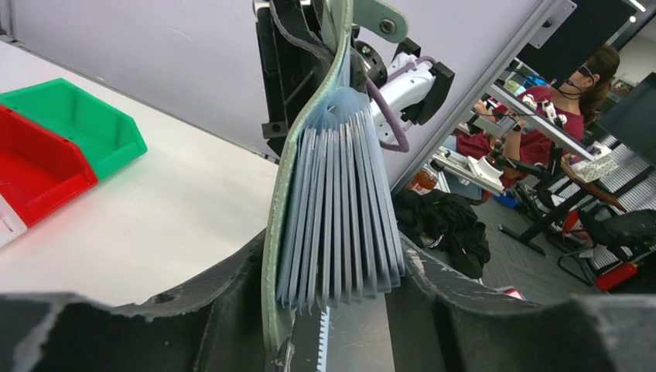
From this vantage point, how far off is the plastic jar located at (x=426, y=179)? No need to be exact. Around 39 inches.
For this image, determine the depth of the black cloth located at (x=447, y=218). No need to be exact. The depth is 36 inches.
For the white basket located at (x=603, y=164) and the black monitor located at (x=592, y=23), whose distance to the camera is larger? The white basket, it's more distant.
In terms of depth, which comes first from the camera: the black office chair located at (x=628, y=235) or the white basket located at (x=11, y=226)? The white basket sits closer.
